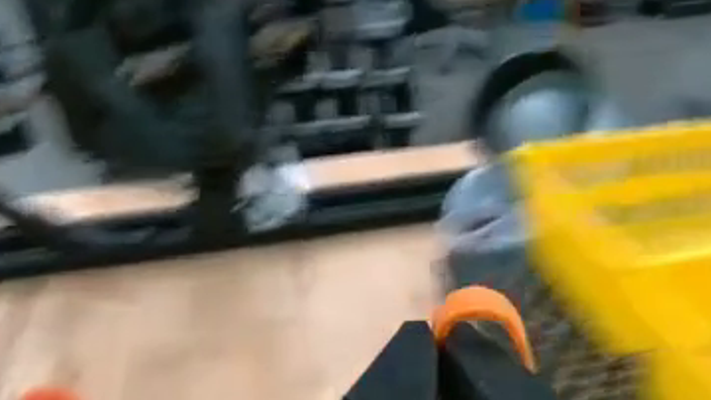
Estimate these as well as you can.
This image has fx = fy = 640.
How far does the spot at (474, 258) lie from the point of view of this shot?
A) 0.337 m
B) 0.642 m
A

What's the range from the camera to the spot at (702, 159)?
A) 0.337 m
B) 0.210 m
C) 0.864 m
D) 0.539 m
A

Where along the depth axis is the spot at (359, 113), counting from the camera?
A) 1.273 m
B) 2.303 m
B

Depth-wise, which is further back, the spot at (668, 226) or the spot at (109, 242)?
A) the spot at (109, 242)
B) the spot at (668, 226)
A

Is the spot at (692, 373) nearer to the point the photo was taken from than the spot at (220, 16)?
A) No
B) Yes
B

